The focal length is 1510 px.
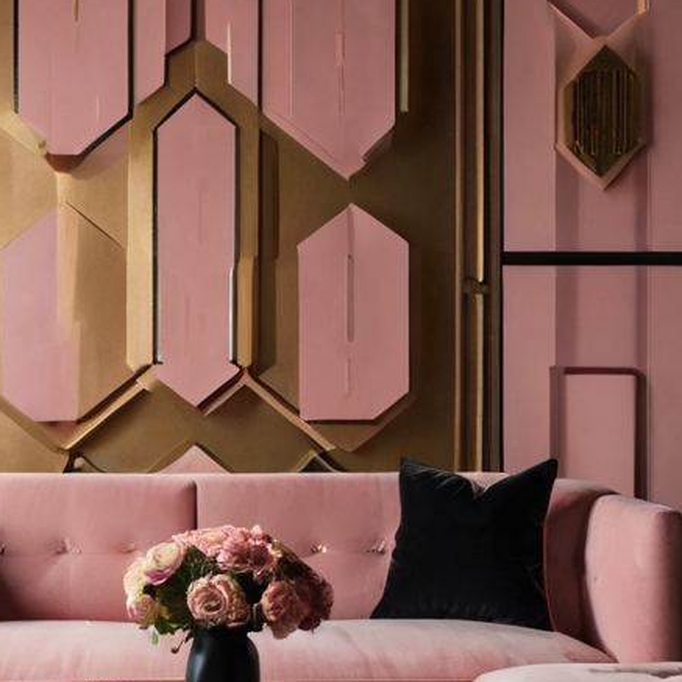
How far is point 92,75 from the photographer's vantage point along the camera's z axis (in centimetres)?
508

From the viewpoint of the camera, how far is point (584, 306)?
17.0ft

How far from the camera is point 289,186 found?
202 inches

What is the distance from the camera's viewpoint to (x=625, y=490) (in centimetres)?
519

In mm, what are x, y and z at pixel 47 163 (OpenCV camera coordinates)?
(-992, -601, 5093)

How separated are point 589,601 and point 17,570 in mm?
1476

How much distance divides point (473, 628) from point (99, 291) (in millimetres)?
2035

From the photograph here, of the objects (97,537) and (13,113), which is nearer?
(97,537)

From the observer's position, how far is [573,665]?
9.61 ft

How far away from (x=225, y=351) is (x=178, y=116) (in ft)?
2.65

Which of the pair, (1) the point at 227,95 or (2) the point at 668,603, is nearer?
(2) the point at 668,603

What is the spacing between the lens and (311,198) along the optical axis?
5145 millimetres

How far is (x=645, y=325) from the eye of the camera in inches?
205

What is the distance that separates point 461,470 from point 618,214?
1.02 meters

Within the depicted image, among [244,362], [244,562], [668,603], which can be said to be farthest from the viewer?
[244,362]

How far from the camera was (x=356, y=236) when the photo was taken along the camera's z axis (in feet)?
16.8

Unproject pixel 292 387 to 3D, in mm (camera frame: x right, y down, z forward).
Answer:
(-164, 159, 5109)

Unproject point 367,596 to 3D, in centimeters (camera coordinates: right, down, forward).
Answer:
(7, 67, 397)

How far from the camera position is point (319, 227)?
16.9 ft

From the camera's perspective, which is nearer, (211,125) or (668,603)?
(668,603)

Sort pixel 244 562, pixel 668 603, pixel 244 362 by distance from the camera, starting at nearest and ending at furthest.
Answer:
pixel 244 562 < pixel 668 603 < pixel 244 362

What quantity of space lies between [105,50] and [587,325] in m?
1.87

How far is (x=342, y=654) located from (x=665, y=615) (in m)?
0.75
